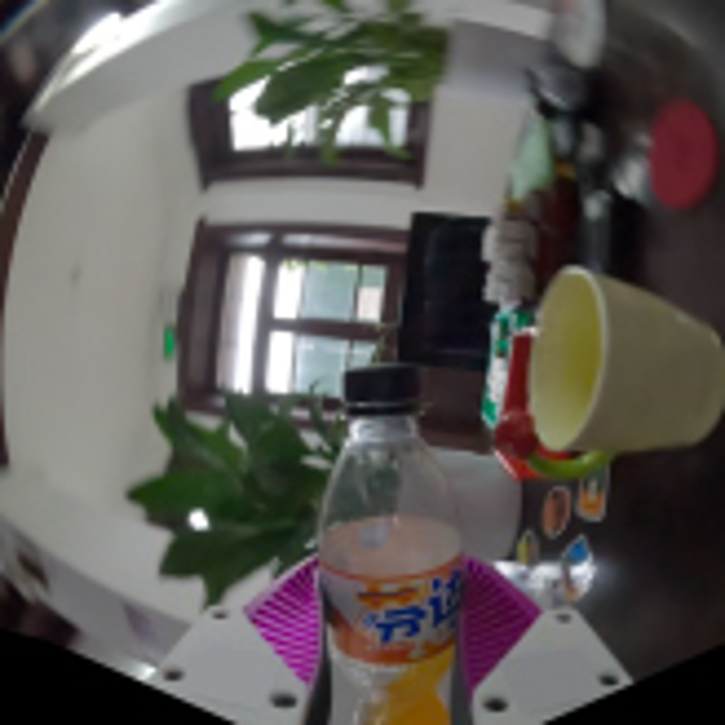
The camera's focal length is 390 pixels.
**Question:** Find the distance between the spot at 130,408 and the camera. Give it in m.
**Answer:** Estimated at 3.12 m.

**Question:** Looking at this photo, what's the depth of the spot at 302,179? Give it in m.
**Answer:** Roughly 3.18 m from the viewpoint.

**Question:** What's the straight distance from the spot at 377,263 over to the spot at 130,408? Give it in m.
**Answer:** About 2.66 m apart.

